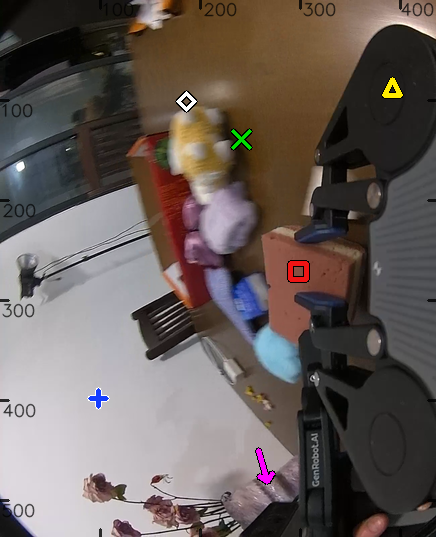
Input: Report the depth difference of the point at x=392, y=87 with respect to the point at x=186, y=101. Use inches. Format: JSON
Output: {"result_in": -11.0}
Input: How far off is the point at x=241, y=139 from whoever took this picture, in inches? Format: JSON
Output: {"result_in": 9.9}
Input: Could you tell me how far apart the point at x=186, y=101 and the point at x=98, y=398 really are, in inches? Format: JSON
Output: {"result_in": 42.1}
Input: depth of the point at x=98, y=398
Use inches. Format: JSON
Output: {"result_in": 31.7}
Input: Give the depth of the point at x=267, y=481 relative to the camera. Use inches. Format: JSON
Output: {"result_in": 16.7}
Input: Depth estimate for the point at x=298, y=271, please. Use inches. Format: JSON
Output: {"result_in": 5.7}
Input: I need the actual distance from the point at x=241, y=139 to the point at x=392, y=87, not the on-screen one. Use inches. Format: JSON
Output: {"result_in": 9.3}
